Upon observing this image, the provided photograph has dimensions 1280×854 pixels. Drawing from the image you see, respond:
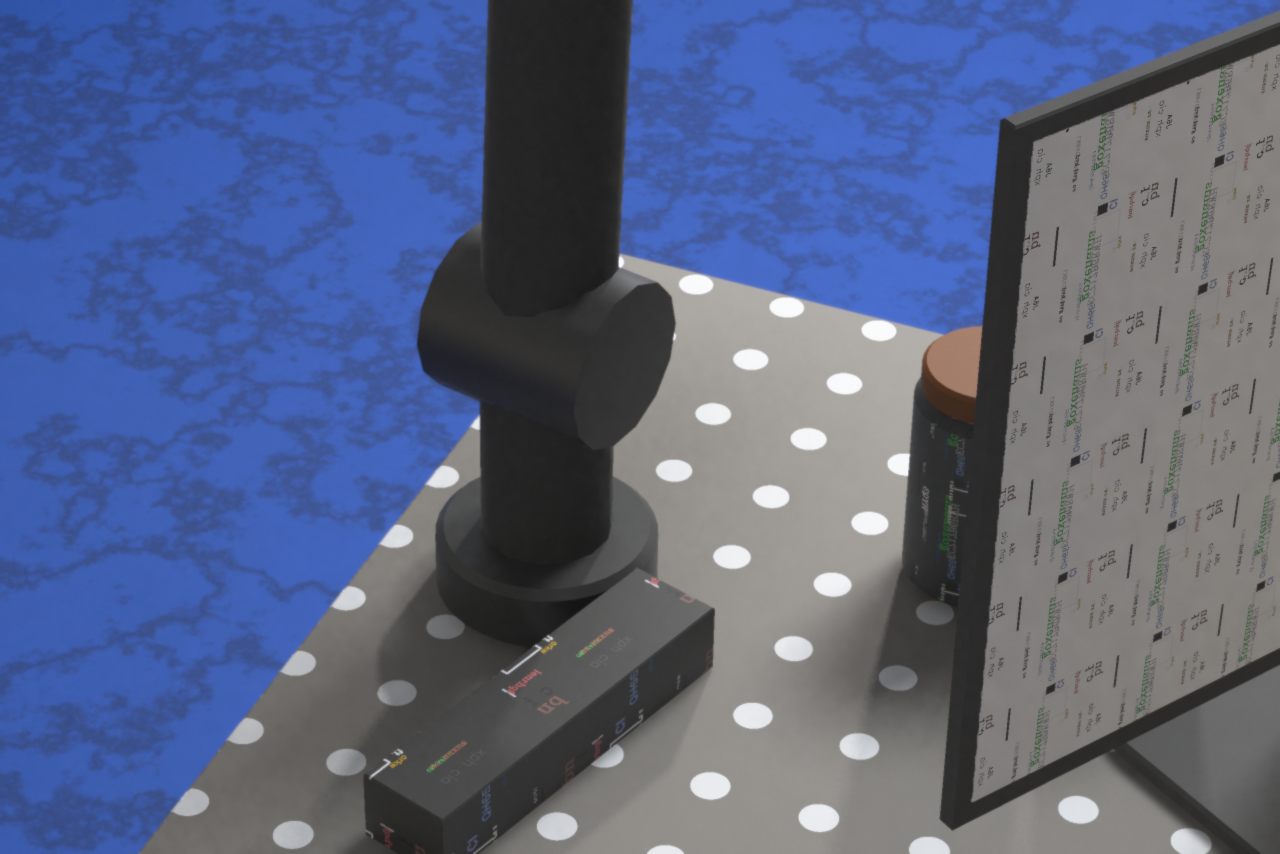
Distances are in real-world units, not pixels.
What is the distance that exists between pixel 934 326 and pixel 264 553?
2.041 ft

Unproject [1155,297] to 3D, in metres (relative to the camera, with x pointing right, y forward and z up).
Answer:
(0.192, 1.363, 0.048)

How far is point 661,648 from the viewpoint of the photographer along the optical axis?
5.363 ft

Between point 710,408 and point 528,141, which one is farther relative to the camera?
point 710,408

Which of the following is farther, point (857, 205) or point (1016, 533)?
point (857, 205)

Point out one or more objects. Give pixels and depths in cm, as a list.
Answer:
- box [540,720]: 159.4 cm

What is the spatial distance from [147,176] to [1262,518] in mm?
1909

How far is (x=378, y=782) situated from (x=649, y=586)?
17.7 centimetres

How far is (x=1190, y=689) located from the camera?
1515mm

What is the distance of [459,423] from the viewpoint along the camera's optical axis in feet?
9.702

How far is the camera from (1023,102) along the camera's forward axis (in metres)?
3.365

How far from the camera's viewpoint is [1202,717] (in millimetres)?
1642

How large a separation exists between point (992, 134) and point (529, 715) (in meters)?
1.805

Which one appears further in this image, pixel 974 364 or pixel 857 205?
pixel 857 205

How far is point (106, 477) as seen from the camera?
9.492ft

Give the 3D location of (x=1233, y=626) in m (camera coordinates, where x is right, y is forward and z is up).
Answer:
(0.245, 1.510, -0.082)

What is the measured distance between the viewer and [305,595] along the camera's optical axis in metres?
2.779

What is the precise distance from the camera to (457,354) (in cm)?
162.3
